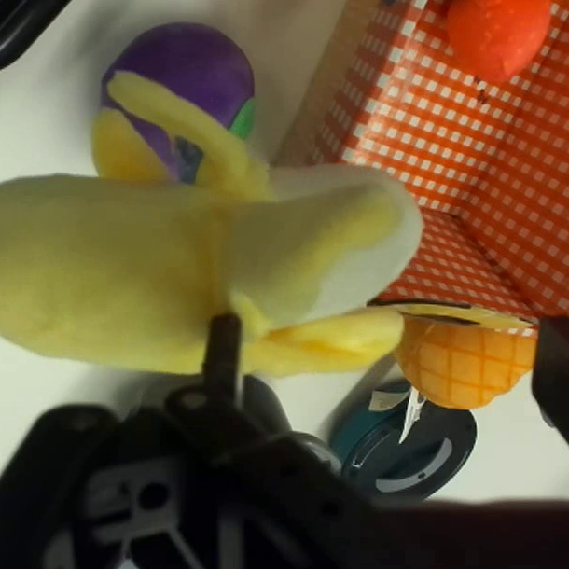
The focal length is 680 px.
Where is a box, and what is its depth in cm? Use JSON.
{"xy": [531, 159], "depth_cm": 40.4}
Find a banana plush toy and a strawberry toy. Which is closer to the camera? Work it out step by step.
Banana plush toy: pixel (100, 262), depth ≈ 15.9 cm
Strawberry toy: pixel (498, 18), depth ≈ 32.2 cm
Comparison: 15.9 < 32.2
Closer to the camera: banana plush toy
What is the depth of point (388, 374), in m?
0.500
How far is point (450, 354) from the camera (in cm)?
40.9
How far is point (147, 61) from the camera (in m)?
0.291
